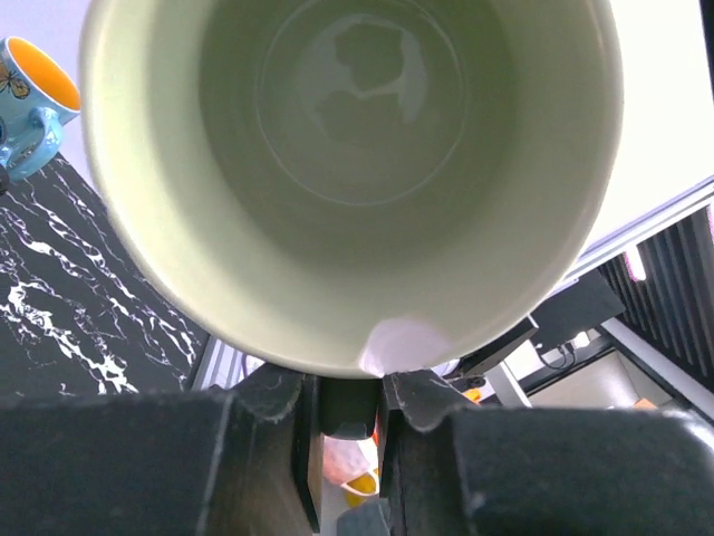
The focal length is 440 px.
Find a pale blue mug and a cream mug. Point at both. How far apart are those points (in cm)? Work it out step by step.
Pale blue mug: pixel (38, 94), depth ≈ 41.7 cm
Cream mug: pixel (358, 183), depth ≈ 13.9 cm
Gap in the image plane ≈ 34.2 cm
Depth gap = 41.7 − 13.9 = 27.8 cm
Distance = √(gap in the image plane² + depth gap²) = √(34.2² + 27.8²) = 44.1 cm
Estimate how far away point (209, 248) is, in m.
0.104
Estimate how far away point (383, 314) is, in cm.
10.6
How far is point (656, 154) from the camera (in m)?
0.785
